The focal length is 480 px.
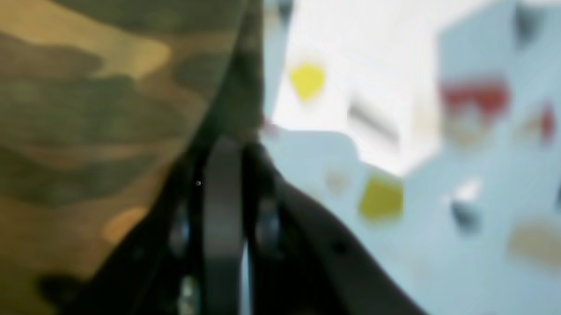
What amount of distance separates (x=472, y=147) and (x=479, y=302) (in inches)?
1.38

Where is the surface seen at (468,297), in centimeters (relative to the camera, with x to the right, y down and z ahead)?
(4.3, 3.2, 11.3)

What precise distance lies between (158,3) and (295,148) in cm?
5.3

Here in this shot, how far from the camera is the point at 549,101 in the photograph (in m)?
0.110

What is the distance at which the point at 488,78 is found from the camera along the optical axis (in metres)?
0.113

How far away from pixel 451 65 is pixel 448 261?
0.045 meters

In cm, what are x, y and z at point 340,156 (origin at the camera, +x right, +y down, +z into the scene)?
(1.4, 0.0, 12.0)

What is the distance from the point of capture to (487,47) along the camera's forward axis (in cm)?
11.3

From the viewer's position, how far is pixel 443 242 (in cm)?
11.4

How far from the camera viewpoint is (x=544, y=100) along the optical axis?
0.362 feet

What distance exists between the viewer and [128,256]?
3.07 inches

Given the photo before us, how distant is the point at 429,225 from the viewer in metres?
0.115

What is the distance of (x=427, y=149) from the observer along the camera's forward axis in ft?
0.379

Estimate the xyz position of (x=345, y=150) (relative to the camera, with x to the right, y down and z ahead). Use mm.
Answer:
(15, -2, 120)

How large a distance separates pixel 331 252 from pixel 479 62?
0.202 feet

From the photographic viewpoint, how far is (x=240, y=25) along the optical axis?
12.5 cm

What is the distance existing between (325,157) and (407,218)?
2.4 centimetres
